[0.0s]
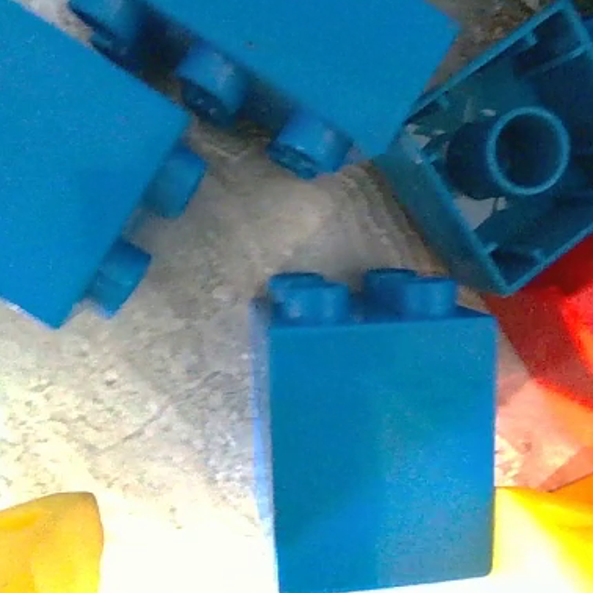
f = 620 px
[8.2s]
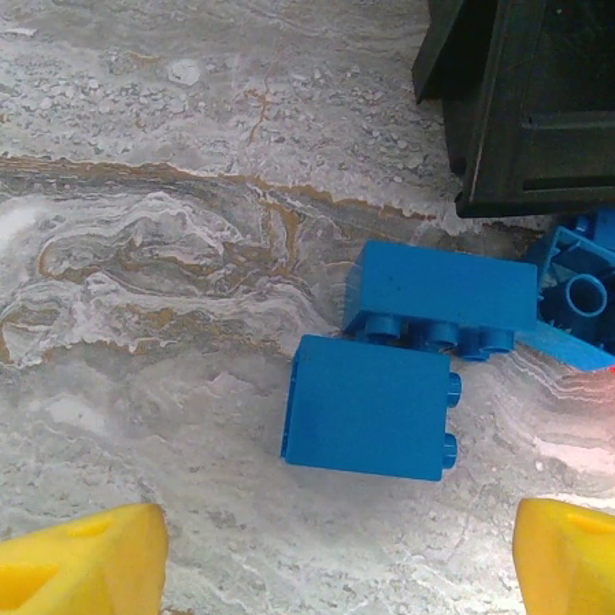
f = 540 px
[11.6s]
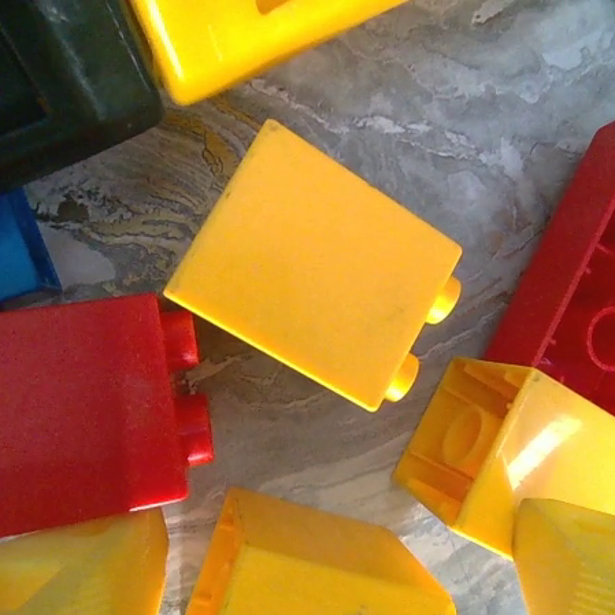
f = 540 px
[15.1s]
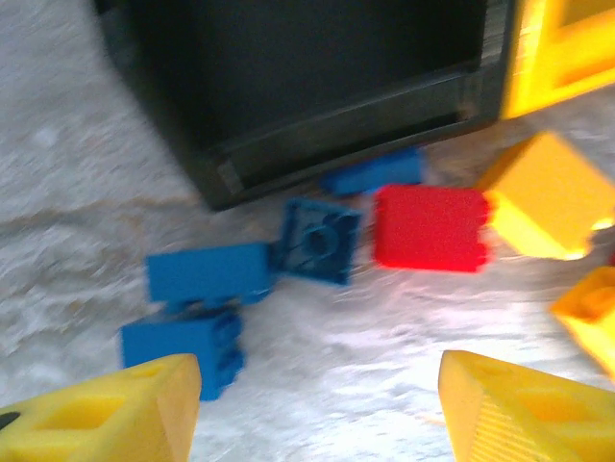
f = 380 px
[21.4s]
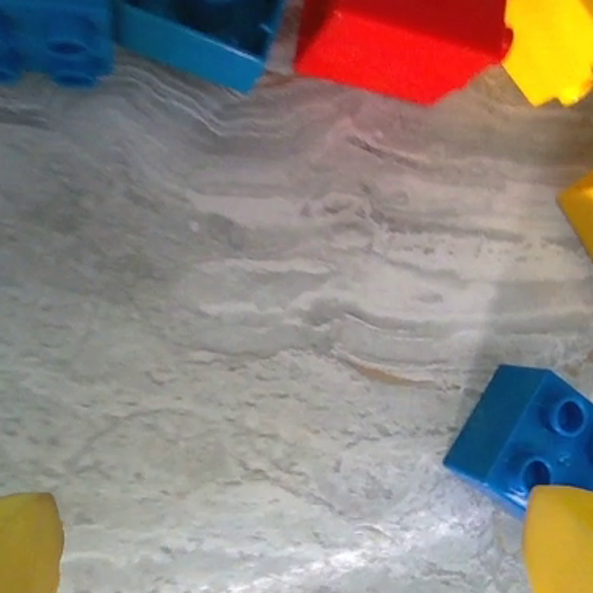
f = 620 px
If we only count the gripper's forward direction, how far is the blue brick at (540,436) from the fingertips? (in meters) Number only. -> 0.047
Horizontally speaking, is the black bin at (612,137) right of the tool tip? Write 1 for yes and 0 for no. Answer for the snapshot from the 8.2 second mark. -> 1
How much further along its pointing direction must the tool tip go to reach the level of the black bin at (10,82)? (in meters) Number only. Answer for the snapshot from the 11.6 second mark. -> 0.007
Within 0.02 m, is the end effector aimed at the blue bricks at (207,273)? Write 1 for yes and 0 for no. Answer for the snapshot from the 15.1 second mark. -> 0
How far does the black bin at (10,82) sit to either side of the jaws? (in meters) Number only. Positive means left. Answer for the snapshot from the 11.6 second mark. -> 0.043
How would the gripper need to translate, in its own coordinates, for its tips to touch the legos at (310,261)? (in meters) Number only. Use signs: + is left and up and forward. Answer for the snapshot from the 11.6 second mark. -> 0.005, 0.045, 0.011
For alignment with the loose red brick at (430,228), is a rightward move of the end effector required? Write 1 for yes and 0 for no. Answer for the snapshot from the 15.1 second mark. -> 1
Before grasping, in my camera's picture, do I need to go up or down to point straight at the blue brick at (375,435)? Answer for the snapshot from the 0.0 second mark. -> up
